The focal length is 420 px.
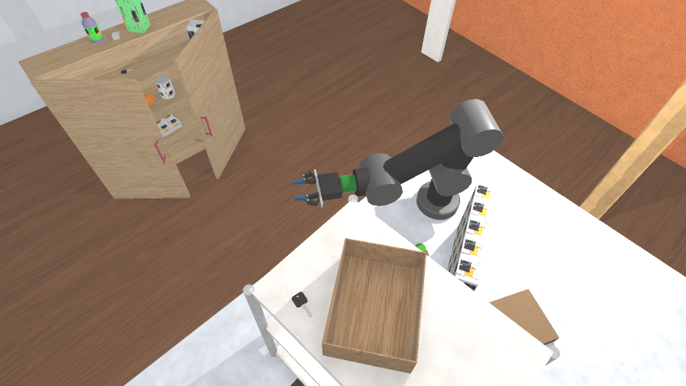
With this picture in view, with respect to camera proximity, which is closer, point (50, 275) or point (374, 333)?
point (374, 333)

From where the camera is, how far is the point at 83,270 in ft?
7.064

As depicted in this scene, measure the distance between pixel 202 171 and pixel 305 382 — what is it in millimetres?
1826

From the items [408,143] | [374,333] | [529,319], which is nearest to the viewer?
[374,333]

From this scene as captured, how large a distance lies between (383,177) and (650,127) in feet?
4.887

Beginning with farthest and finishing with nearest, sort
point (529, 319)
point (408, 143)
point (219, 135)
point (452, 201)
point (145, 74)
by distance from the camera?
point (408, 143), point (219, 135), point (145, 74), point (452, 201), point (529, 319)

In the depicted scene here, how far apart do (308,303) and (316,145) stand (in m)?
2.033

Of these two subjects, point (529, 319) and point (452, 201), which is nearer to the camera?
point (529, 319)

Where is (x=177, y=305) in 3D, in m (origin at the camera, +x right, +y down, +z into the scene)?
(-0.807, 0.546, 2.055)

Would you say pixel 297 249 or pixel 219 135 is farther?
pixel 219 135

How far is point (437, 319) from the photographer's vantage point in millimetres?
712

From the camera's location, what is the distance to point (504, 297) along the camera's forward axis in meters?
1.112

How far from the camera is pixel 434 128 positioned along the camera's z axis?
2801 millimetres

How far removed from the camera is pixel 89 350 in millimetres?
1923

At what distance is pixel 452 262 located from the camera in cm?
112.1

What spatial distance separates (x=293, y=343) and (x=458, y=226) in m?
0.640

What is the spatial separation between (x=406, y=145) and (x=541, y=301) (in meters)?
1.681

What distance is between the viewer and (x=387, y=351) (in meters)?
0.677

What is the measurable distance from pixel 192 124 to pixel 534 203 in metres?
1.928

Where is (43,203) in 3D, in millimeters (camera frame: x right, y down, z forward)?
(-1698, 59, 2392)

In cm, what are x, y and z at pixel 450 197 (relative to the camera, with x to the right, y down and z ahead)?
(32.0, 1.5, 125.5)

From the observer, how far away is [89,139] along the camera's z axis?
2025 millimetres

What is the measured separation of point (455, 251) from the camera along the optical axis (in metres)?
1.109
